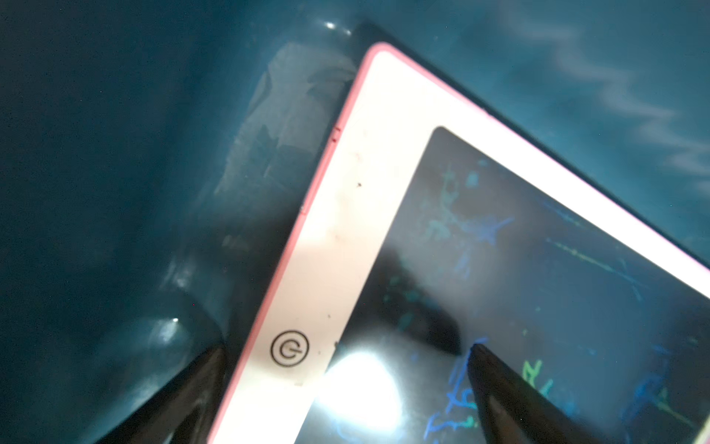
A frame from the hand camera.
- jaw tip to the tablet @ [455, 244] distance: 0.059 m.
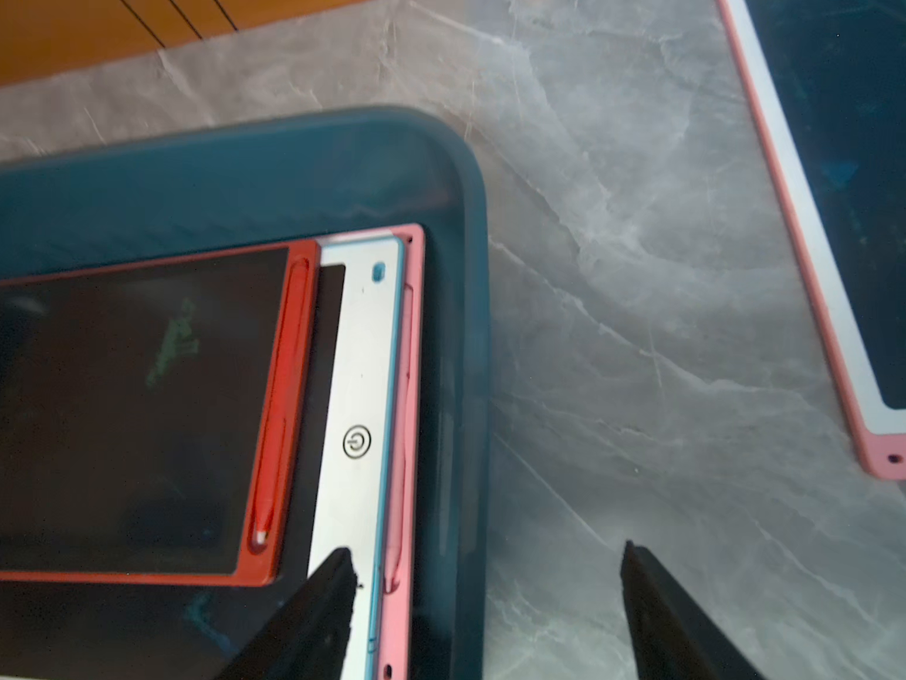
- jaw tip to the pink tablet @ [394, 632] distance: 0.077 m.
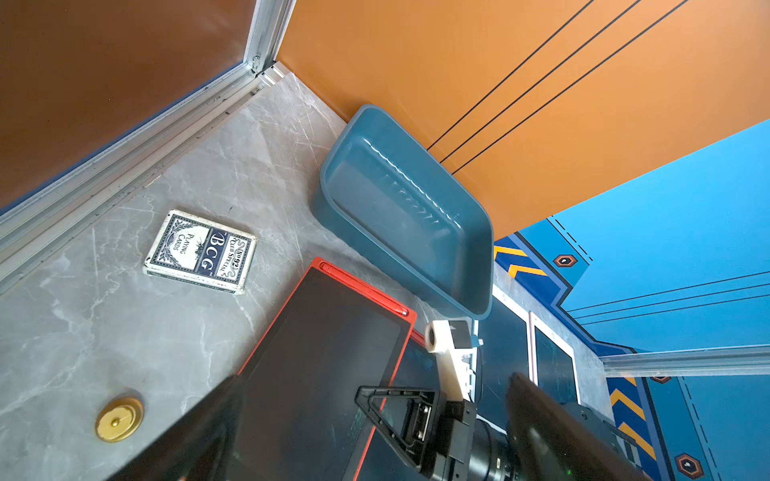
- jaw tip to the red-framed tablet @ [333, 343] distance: 0.227 m.
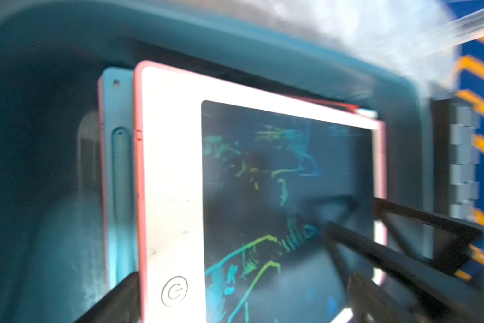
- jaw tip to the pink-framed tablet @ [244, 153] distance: 0.065 m.
